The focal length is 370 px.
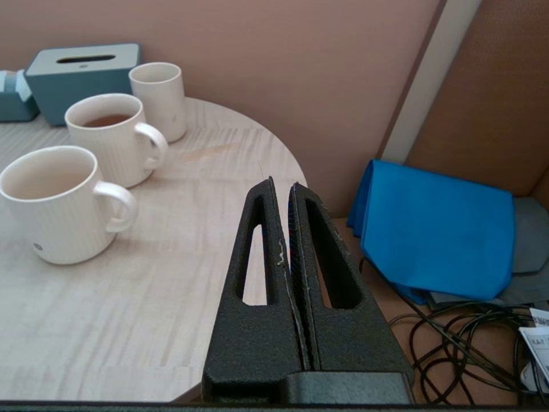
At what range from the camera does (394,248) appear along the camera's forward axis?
28.35 inches

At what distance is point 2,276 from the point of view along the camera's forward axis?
376 mm

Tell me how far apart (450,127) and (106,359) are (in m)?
0.71

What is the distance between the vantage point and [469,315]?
69.2 cm

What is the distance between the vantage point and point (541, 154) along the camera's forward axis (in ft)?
2.54

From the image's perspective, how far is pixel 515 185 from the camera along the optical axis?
0.83 meters

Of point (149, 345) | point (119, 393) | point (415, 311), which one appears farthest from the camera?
point (415, 311)

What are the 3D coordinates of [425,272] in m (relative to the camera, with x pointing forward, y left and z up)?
(0.712, -0.286, -0.128)

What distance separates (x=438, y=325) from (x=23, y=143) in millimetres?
778

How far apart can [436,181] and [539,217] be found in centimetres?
24.1

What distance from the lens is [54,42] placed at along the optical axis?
644 mm

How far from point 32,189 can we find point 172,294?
195 mm

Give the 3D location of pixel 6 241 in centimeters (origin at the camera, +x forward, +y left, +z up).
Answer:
(41.3, 31.8, -4.2)

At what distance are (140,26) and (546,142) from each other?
814mm

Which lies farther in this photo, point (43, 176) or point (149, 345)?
point (43, 176)

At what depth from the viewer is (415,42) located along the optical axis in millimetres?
692

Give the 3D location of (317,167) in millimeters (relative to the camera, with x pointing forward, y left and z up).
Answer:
(898, -102, 92)

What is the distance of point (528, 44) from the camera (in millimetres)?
620

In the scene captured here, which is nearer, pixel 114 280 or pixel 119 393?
pixel 119 393

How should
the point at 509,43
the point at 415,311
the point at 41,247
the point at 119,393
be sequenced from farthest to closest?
the point at 415,311 > the point at 509,43 > the point at 41,247 > the point at 119,393

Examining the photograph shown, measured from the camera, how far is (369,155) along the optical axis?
881mm

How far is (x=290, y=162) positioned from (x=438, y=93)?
38.2 cm

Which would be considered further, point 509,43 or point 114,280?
point 509,43
